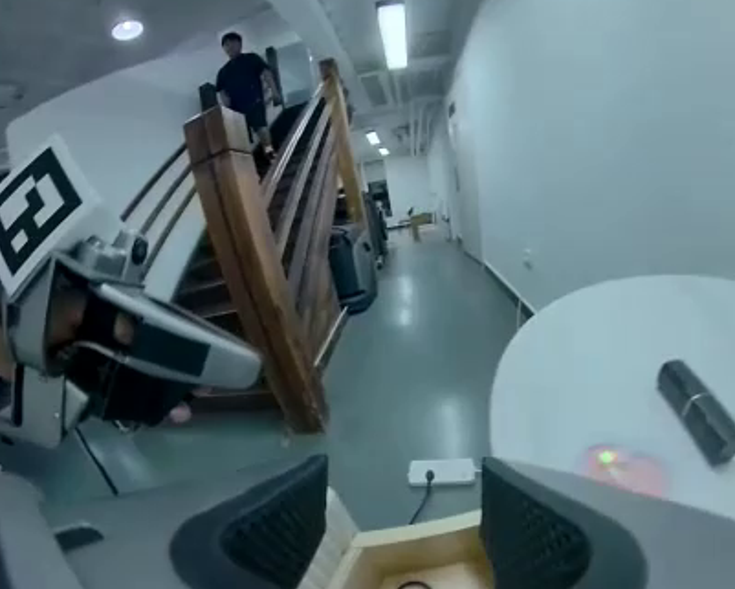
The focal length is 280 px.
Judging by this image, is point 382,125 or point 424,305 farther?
point 382,125

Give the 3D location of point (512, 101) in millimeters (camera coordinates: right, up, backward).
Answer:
(827, 1196, -1380)

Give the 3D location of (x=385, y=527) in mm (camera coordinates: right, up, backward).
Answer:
(37, -745, -711)

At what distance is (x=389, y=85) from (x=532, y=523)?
434.8cm

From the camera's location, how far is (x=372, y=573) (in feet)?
0.685

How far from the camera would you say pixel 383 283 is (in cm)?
315.3

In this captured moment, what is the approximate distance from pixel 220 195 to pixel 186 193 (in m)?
2.211

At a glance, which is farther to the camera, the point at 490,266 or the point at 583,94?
the point at 490,266

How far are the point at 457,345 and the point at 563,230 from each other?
0.903 m

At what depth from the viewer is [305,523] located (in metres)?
0.070

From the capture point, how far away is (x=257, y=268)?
0.943 metres

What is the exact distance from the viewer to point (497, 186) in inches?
78.99

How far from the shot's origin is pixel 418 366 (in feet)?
5.031

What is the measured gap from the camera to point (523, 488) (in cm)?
5.6

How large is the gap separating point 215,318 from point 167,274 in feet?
2.909

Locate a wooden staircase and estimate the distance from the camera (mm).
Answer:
(261, 222), 970 mm

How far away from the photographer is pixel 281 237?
123.2 centimetres

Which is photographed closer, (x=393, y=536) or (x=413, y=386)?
(x=393, y=536)
